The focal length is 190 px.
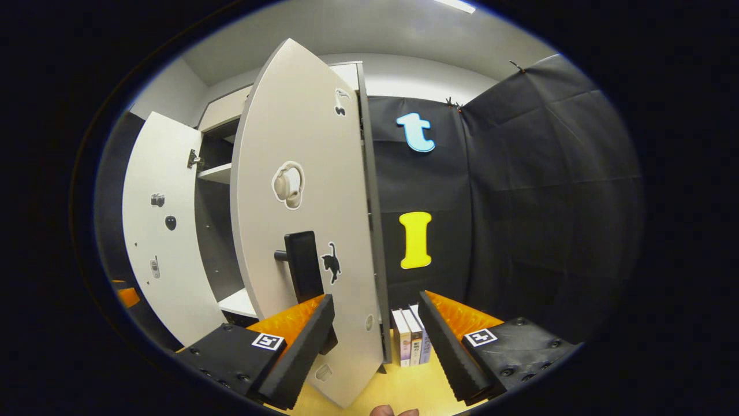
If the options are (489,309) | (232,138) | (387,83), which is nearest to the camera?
(232,138)

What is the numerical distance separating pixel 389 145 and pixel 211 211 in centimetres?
86.7

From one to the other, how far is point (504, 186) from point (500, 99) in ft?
1.793

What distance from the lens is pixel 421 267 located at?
2.961 feet

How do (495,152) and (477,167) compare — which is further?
(477,167)

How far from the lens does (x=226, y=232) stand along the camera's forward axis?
497 mm

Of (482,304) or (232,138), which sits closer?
(232,138)

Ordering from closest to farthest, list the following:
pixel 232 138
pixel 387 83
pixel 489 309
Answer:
pixel 232 138 → pixel 489 309 → pixel 387 83

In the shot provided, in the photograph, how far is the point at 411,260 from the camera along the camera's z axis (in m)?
0.898

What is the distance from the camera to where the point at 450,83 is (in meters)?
1.032

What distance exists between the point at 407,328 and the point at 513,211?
72.2cm

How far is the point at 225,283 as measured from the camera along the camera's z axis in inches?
16.67

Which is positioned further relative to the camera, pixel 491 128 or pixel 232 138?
pixel 491 128

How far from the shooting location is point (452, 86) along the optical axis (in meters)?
1.029

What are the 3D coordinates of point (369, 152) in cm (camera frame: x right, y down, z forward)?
(-0.2, -13.8, 35.5)

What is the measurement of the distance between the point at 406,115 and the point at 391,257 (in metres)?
0.891

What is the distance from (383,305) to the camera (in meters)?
0.348

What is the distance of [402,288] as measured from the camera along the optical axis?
888 mm

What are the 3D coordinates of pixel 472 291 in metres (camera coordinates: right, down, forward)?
(0.601, 0.529, 0.882)

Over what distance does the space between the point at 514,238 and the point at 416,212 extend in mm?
521

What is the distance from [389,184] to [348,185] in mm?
634

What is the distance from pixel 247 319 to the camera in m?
0.453

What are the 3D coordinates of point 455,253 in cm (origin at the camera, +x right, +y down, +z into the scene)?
(46.9, 25.6, 92.4)
